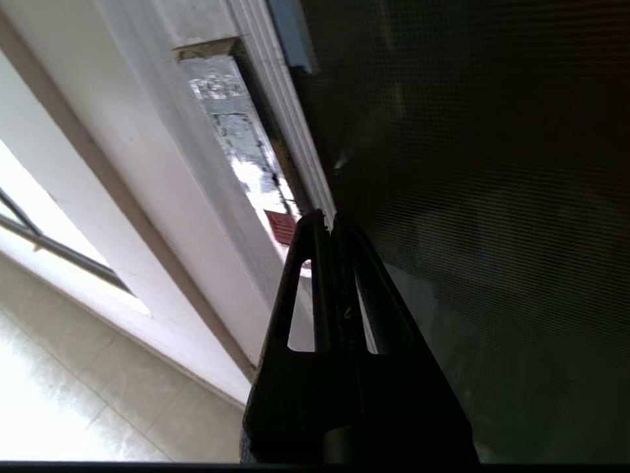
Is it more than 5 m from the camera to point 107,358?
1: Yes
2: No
2

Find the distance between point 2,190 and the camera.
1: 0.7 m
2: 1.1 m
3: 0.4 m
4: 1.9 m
4

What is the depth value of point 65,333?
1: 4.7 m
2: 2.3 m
2

